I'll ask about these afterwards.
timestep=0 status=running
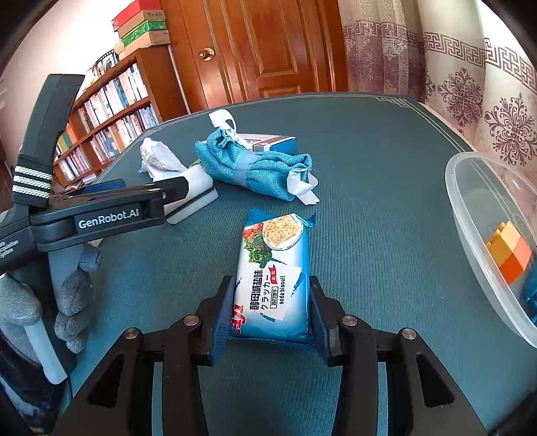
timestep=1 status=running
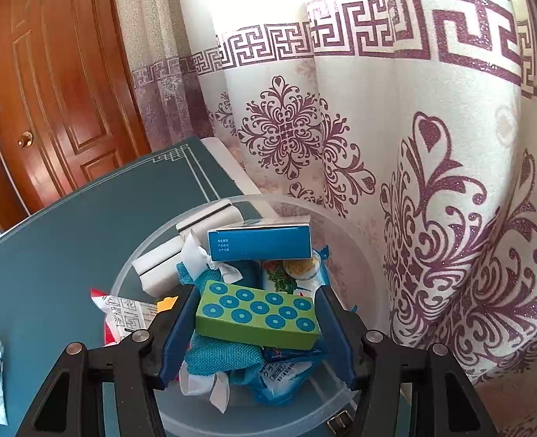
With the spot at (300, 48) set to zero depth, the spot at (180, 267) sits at -79 millimeters.
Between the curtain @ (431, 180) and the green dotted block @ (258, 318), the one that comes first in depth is the curtain.
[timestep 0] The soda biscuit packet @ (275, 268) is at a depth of 116 millimeters.
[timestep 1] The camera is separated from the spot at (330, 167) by 206 millimeters.
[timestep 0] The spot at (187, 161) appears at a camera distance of 282 millimeters.
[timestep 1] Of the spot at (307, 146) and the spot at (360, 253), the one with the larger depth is the spot at (307, 146).
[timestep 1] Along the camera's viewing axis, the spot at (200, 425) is 101 millimeters out.
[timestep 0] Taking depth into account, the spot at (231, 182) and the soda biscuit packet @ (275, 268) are 99 millimeters apart.
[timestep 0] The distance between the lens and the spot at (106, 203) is 87 millimeters.
